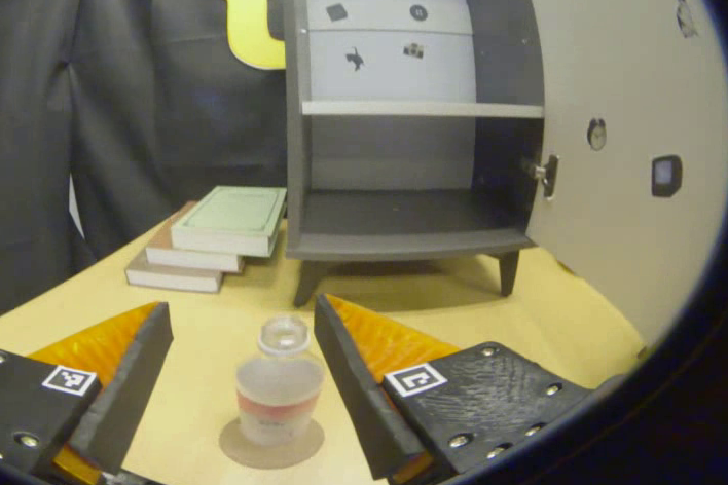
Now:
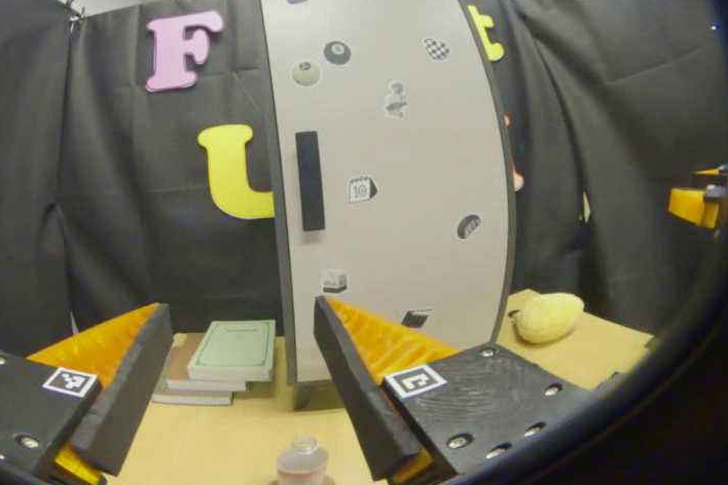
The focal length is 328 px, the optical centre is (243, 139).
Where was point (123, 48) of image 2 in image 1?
out of view
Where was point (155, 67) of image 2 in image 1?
out of view
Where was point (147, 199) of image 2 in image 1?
[163, 59]
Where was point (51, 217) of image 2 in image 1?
[62, 85]
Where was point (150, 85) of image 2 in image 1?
out of view
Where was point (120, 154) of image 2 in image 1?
[137, 15]
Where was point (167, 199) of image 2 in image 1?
[184, 58]
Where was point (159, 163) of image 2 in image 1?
[178, 21]
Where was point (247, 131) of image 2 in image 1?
out of view
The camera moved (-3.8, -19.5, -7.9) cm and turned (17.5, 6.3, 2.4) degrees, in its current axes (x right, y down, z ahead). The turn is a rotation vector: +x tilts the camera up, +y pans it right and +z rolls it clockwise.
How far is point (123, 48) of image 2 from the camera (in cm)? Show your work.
Match in image 1: out of view, so can't triangulate
Depth by eye: about 120.4 cm
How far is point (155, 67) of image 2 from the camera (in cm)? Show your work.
Match in image 1: out of view, so can't triangulate
Depth by eye: about 117.9 cm
